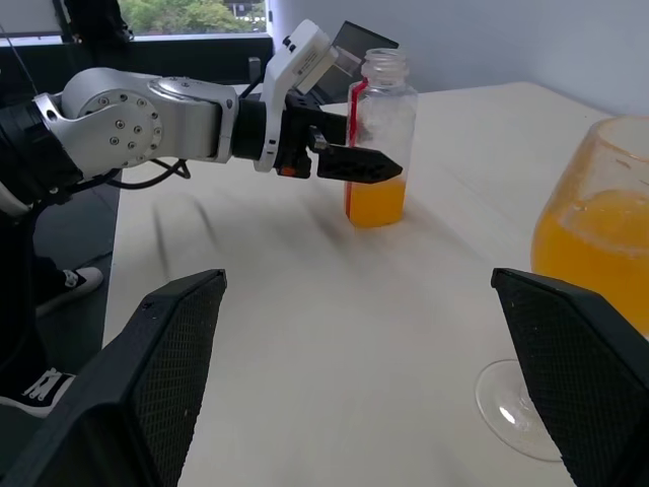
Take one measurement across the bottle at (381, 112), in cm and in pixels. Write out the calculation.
Real span: about 15.8 cm
Endpoints: (373, 226), (386, 49)
Span in pixels = sqrt((386 - 373)^2 + (226 - 49)^2) = 177 px
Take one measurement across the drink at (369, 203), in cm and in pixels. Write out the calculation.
Real span: about 5.5 cm
Endpoints: (346, 206), (403, 200)
Span in pixels = sqrt((403 - 346)^2 + (206 - 200)^2) = 57 px
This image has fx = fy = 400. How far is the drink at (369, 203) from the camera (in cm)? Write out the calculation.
Depth = focal length * real span / span in pixels = 400 * 5.5 / 57 = 38.6 cm
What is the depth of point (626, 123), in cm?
17.3
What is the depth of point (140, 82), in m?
0.285
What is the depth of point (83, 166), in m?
0.276
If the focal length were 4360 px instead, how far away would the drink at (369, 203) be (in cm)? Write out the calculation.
Depth = focal length * real span / span in pixels = 4360 * 5.5 / 57 = 420.7 cm
